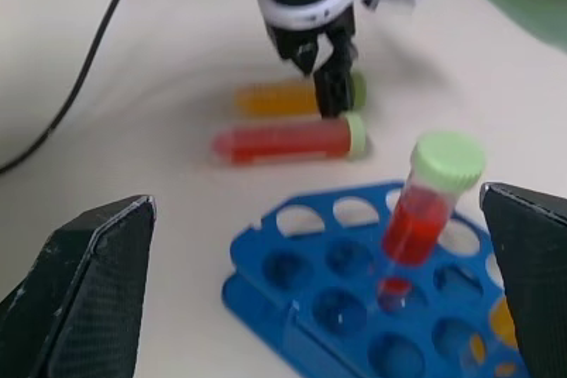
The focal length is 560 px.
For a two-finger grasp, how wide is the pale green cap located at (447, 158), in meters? 0.031 m
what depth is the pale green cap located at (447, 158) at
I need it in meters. 0.254 m
